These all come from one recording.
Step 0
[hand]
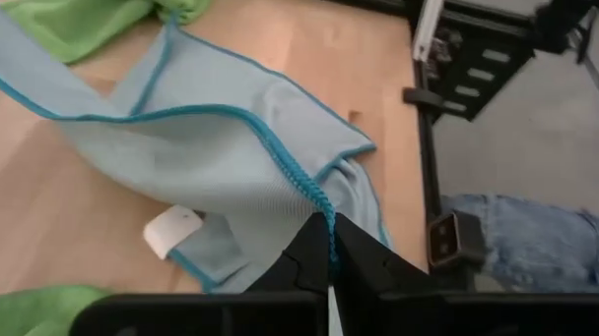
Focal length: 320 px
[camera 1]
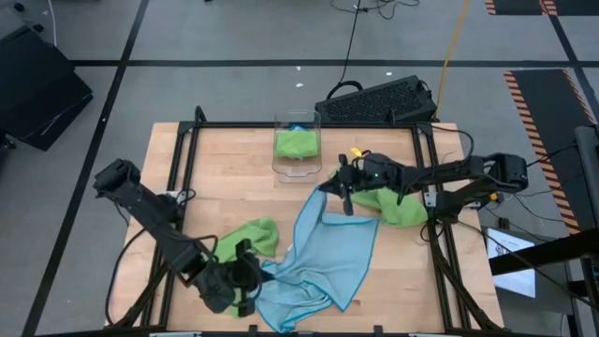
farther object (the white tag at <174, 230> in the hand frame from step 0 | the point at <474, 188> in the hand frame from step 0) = the point at <474, 188> in the hand frame from step 0
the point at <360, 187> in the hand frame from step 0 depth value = 315 mm
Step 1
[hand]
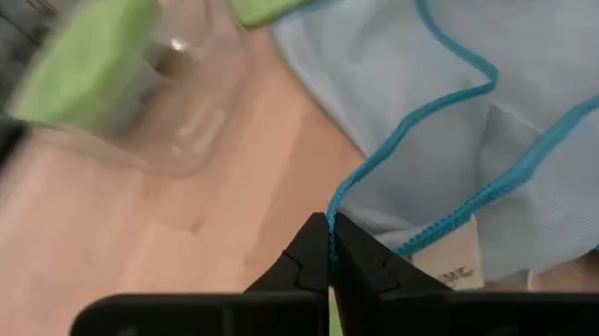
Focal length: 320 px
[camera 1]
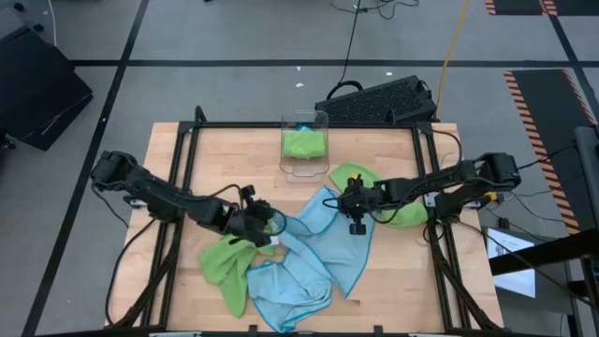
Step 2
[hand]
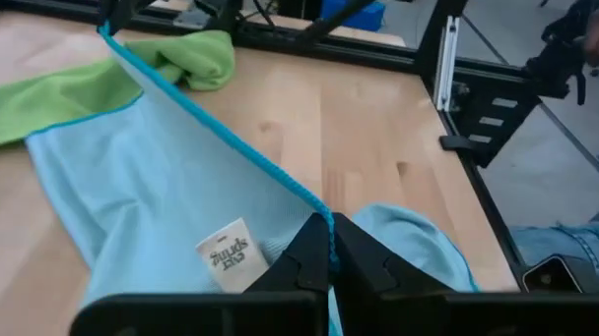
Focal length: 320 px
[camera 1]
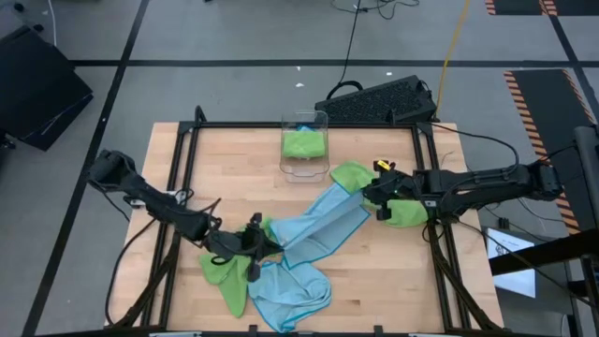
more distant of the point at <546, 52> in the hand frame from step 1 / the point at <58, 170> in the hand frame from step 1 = the point at <58, 170> in the hand frame from step 1
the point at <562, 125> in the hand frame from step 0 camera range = 1710 mm
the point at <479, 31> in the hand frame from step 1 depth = 246 mm
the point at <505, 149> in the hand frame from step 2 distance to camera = 1864 mm
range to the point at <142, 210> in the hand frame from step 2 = 288 mm
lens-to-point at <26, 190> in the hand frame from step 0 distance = 290 mm
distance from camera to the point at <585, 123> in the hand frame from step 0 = 1750 mm
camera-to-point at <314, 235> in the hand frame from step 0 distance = 85 mm
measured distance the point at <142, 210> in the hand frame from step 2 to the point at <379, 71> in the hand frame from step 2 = 455 mm
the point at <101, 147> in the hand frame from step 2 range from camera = 336 mm
